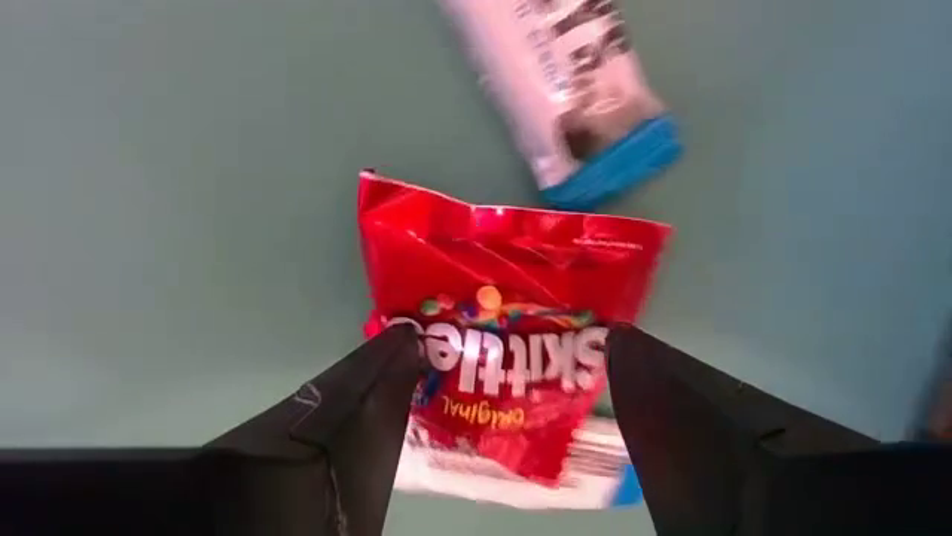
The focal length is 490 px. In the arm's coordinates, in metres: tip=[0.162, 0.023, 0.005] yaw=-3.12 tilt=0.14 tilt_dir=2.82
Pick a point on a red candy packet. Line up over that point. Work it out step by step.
Red candy packet: at (510, 280)
Spot straight below the gripper: (517, 341)
Gap right in the picture ≈ -0.002 m
Gap up in the picture ≈ 0.014 m
Picture right, in the arm's axes = (cos(yaw), sin(yaw)) = (cos(-3.12), sin(-3.12)) = (-1.000, -0.022)
Picture up, in the arm's axes = (-sin(yaw), cos(yaw)) = (0.022, -1.000)
Move = gap right · picture right + gap up · picture up = -0.002 · (-1.000, -0.022) + 0.014 · (0.022, -1.000) = (0.002, -0.014) m
Goal = tip + move = (0.162, 0.023) + (0.002, -0.014) = (0.164, 0.009) m
Length of the move = √(0.002² + (-0.014)²) = 0.014 m
Lined up before the move (within 0.02 m)? 0.014 < 0.02, so yes
